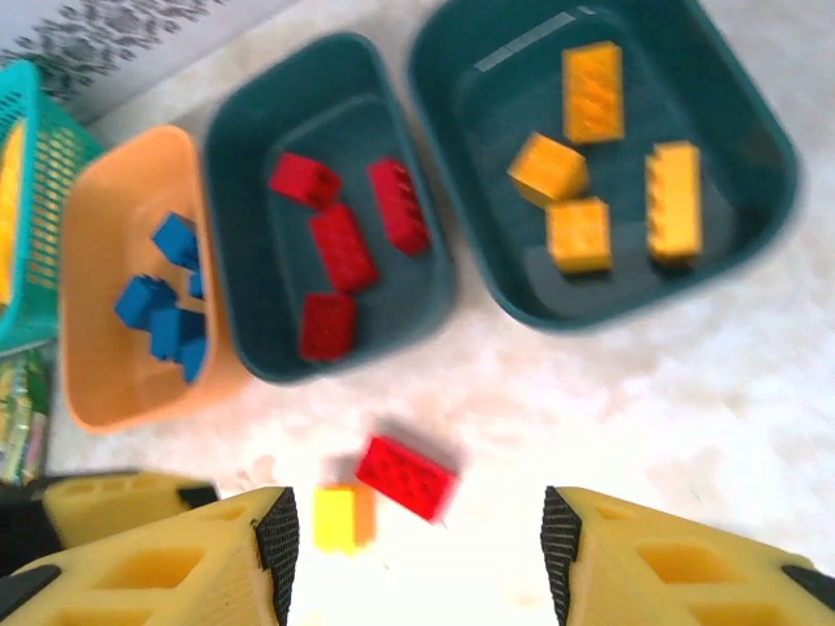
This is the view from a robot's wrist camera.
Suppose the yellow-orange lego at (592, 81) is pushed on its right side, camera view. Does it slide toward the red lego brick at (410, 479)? yes
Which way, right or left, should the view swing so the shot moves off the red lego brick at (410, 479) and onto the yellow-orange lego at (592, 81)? right
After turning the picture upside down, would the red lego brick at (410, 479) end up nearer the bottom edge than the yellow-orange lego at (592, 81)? no
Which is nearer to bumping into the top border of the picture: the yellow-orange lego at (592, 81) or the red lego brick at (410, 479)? the yellow-orange lego
